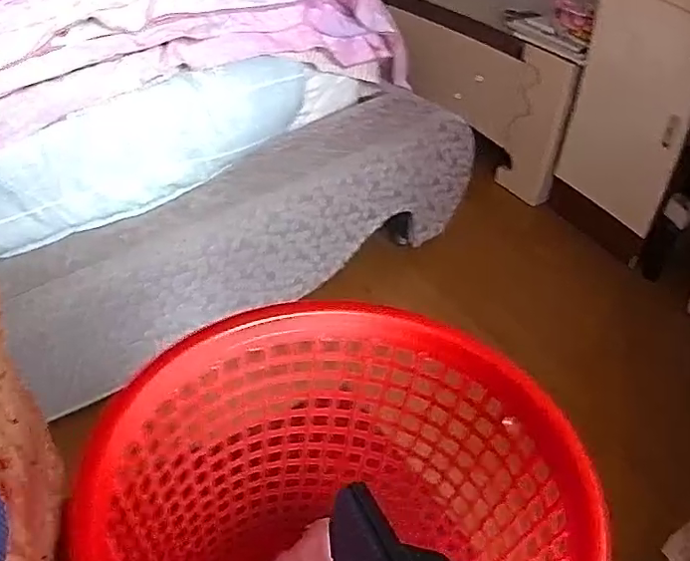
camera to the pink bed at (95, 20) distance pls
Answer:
Approximately 69.1 cm
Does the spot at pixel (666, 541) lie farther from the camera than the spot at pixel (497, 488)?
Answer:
Yep
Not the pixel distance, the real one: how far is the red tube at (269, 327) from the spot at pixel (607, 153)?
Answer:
This photo doesn't show any red tube.
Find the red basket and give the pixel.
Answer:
(335, 328)
